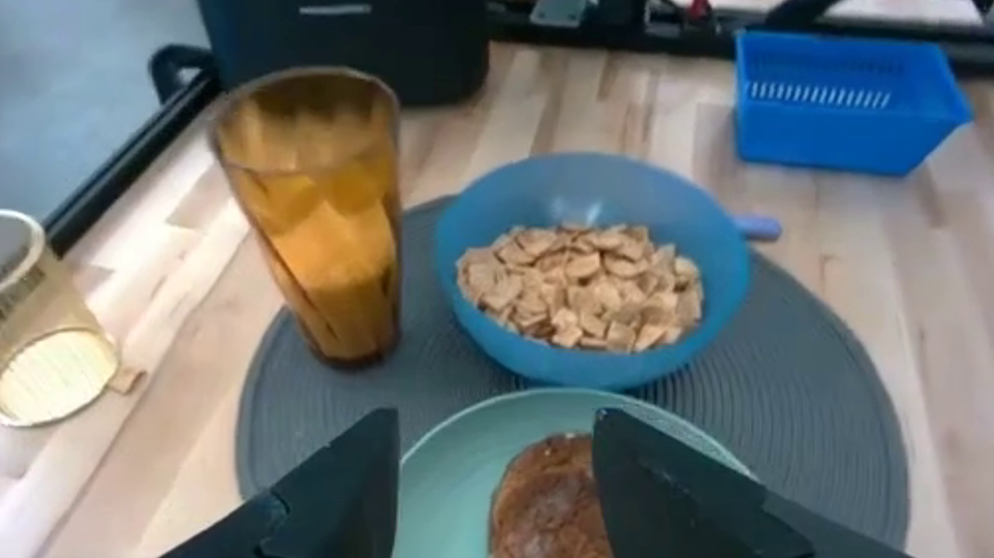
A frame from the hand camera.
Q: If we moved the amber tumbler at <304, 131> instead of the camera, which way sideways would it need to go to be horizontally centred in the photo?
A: right
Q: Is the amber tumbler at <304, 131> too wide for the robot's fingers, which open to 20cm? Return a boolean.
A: False
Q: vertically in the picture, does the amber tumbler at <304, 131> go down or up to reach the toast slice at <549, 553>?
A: down
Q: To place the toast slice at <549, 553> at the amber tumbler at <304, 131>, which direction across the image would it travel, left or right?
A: left
